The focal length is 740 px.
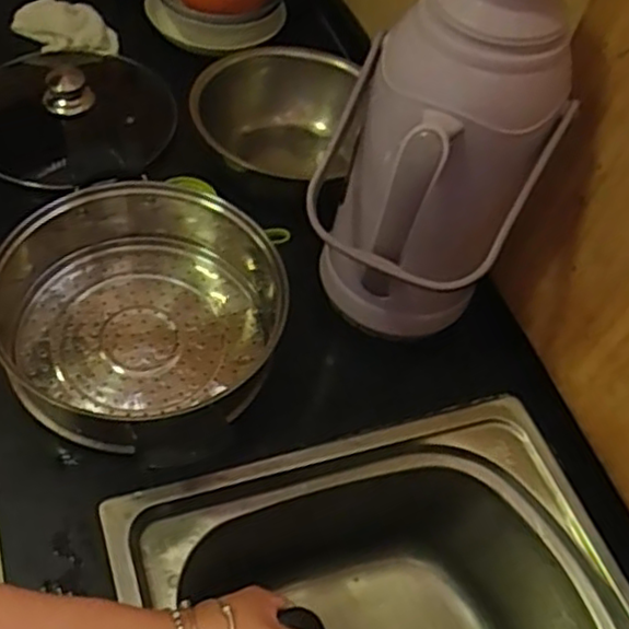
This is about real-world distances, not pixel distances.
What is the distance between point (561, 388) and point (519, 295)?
10.0 cm

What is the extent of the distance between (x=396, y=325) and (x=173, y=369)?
0.231 m

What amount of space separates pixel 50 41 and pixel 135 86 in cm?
13.5

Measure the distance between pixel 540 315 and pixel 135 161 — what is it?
450 millimetres

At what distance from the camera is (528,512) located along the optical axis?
0.699 m

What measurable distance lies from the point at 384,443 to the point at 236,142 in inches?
18.30

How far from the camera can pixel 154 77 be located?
103.7cm

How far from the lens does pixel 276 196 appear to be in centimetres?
95.4

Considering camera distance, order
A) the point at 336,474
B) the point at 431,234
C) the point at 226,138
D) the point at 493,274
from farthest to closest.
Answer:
the point at 226,138, the point at 493,274, the point at 336,474, the point at 431,234

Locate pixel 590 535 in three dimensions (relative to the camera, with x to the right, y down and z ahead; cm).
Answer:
(24.8, 20.1, 69.7)

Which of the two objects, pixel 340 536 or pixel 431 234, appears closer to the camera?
pixel 431 234

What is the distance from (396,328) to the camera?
2.518 ft

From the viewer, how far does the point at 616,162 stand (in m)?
0.639

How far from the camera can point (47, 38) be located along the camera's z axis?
101.8 centimetres

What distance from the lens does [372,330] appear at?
0.777 m

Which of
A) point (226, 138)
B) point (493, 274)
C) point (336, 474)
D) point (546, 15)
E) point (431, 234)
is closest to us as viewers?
point (546, 15)

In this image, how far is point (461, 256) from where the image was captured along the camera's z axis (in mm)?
657

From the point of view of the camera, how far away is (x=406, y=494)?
770 millimetres

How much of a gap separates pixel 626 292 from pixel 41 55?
81.2 cm

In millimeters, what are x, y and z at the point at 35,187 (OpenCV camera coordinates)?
(-330, -150, 849)

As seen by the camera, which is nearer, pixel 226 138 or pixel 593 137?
pixel 593 137

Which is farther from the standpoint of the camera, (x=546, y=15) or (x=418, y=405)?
(x=418, y=405)

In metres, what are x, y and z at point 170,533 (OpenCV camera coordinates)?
(-0.128, 0.194, 0.642)
